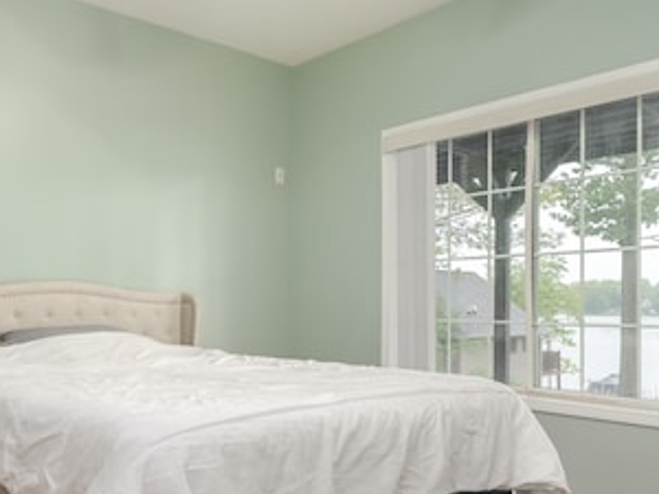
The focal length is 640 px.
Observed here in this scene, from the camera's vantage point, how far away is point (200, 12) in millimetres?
3797

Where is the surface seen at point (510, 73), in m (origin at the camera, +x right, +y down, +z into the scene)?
(0.87, -0.87, 3.67)

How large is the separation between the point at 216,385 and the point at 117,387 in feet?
1.03

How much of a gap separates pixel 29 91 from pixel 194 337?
5.38 feet

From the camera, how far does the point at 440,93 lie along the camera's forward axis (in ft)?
12.9

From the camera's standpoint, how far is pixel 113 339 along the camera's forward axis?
2.85 meters

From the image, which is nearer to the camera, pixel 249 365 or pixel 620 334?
pixel 249 365

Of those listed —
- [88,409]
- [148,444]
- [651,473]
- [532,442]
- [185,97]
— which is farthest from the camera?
[185,97]

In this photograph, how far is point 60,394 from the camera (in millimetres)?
1732

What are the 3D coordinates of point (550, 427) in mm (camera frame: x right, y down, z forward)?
(1058, 912, 3451)

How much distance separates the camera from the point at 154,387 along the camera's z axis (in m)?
1.92

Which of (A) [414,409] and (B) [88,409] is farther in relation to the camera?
(A) [414,409]

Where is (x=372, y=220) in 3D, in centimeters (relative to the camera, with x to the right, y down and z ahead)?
(23, -15, 418)

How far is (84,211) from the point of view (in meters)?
3.43

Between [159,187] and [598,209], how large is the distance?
233 cm

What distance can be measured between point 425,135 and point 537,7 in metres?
0.79

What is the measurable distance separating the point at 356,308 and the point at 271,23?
183 centimetres

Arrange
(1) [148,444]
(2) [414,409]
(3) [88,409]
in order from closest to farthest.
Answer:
(1) [148,444] < (3) [88,409] < (2) [414,409]

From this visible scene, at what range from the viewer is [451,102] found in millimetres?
3883

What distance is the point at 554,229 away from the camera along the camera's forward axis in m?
3.62

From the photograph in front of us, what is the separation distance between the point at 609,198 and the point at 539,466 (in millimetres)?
1699

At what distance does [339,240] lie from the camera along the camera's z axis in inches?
172

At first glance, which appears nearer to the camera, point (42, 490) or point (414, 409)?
point (42, 490)
